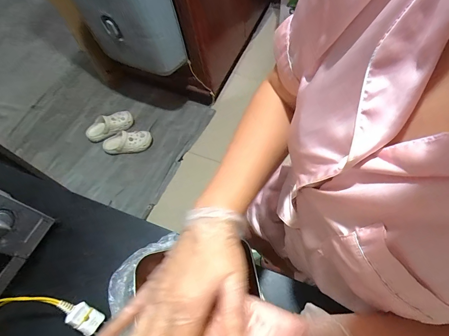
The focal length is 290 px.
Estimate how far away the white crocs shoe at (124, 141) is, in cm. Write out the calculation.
Edges: (102, 144), (152, 140)
Real span parallel to the image plane ≈ 26.7 cm
Apparent span = √((152 - 102)² + (144 - 140)²) = 50 px
Distance from the camera = focal length · real span / apparent span = 290 · 26.7 / 50 = 154.9 cm
